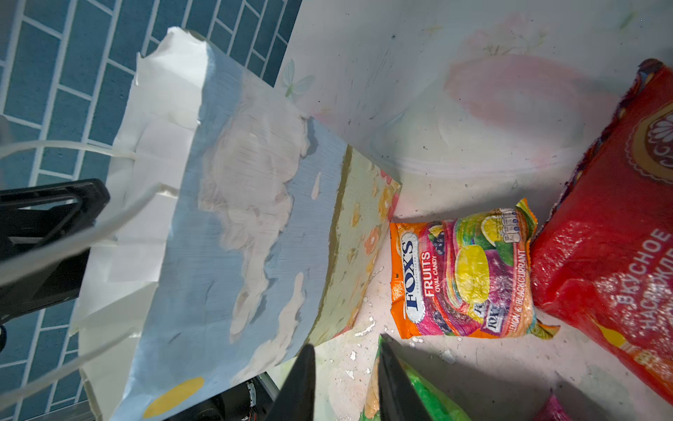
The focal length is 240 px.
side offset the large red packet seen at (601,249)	18.4 cm to the right.
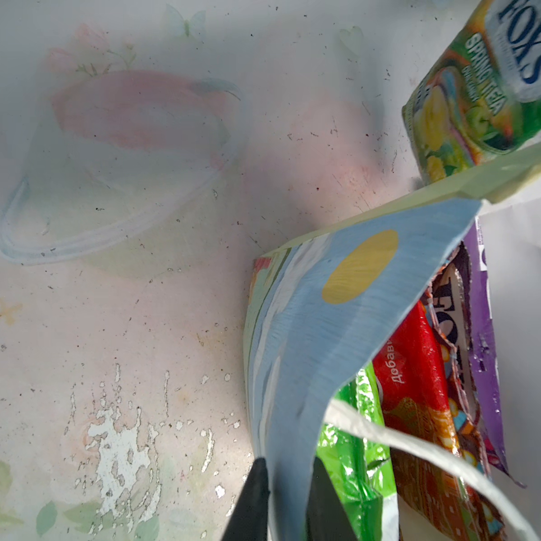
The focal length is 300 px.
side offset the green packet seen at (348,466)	2.7 cm to the right.
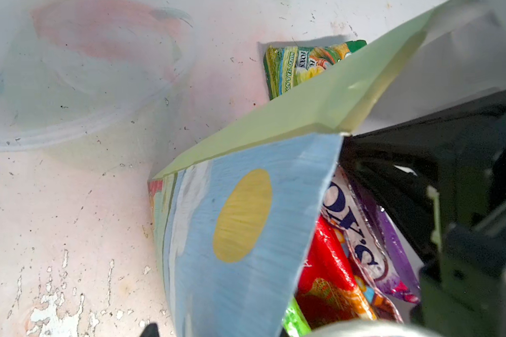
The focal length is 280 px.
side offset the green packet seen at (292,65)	9.8 cm to the right.
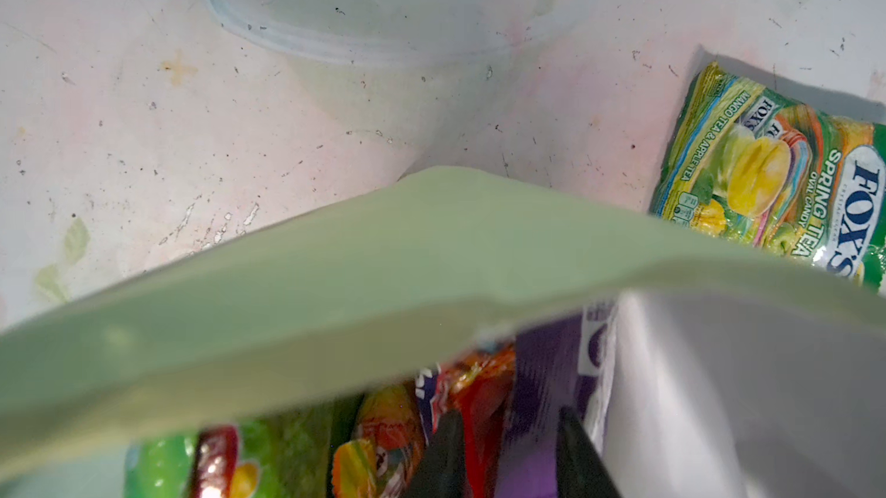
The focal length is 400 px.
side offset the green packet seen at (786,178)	19.0 cm to the right.
